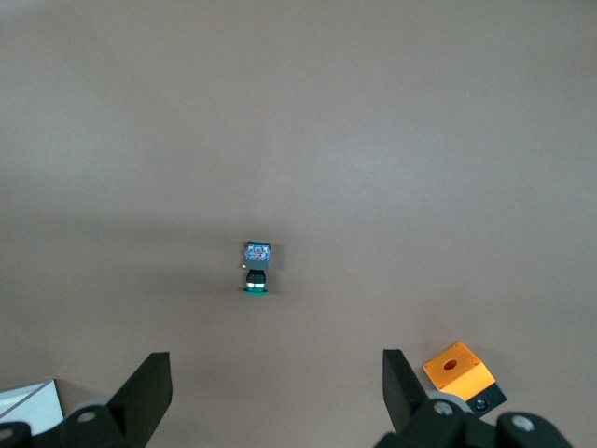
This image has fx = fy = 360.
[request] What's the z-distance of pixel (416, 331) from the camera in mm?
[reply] 561
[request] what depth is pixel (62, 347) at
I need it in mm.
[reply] 576
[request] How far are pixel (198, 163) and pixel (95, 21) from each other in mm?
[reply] 259
